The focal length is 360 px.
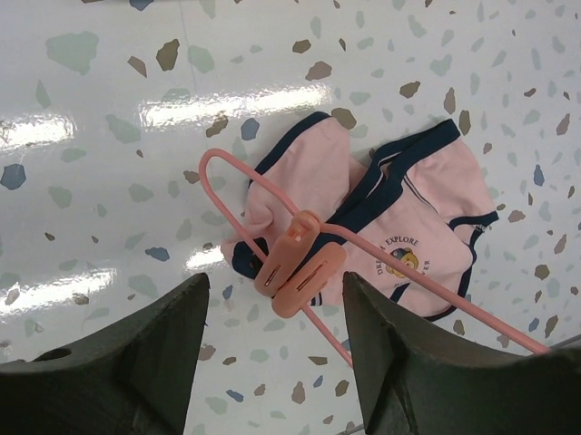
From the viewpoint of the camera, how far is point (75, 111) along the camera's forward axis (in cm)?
21.2

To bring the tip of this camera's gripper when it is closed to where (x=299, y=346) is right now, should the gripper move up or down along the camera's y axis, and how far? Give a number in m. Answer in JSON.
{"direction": "down", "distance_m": 0.078}

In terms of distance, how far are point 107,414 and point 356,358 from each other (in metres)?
0.08

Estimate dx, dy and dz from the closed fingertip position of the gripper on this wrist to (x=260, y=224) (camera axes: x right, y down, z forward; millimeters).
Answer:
(-17, -22, 101)

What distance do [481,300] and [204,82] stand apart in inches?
12.25

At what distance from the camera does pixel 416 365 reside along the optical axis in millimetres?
67

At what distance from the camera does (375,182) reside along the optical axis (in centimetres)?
25.9

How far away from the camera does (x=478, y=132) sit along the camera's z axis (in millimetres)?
305

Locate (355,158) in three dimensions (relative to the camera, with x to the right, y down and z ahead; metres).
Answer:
(0.046, -0.048, 0.273)

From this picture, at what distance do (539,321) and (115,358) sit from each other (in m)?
0.43

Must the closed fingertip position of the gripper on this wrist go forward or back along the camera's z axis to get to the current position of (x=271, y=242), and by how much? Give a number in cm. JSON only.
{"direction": "forward", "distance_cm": 10.1}

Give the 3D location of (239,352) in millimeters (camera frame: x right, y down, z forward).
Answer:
(-44, 102, 272)

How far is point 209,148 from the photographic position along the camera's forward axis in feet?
0.79

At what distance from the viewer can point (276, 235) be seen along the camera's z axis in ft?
0.82

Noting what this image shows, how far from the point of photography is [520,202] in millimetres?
333

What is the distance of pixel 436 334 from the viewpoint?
0.08 metres

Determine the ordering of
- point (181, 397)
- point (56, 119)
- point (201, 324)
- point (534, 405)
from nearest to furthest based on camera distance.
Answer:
point (534, 405), point (181, 397), point (201, 324), point (56, 119)

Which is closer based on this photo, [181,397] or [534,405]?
[534,405]

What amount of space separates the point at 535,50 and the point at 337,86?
194 millimetres

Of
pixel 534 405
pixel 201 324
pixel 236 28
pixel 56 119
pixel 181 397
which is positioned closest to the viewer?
pixel 534 405

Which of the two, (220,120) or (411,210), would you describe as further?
(411,210)

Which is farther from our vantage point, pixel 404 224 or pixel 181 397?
pixel 404 224

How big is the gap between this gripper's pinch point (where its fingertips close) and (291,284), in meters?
0.04

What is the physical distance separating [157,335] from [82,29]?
0.671ft

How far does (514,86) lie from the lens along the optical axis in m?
0.31

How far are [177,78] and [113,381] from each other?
0.20 meters

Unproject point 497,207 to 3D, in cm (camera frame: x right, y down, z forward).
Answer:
(18.7, -1.2, 32.5)
